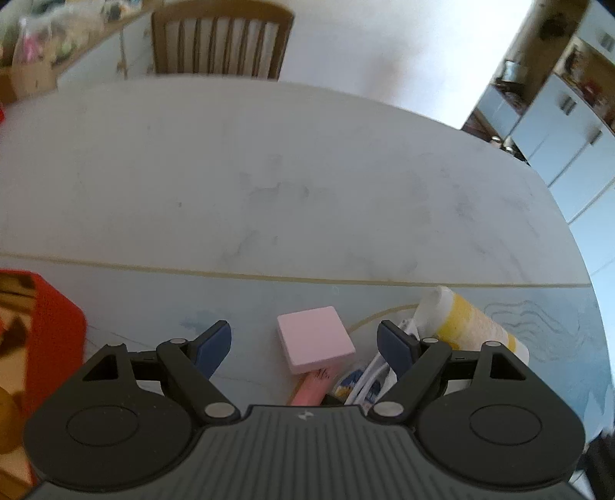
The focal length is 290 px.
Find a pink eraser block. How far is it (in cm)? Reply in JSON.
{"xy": [314, 339], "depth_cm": 18.2}
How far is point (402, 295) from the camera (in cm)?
23.1
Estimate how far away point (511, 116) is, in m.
1.824
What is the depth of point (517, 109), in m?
1.755
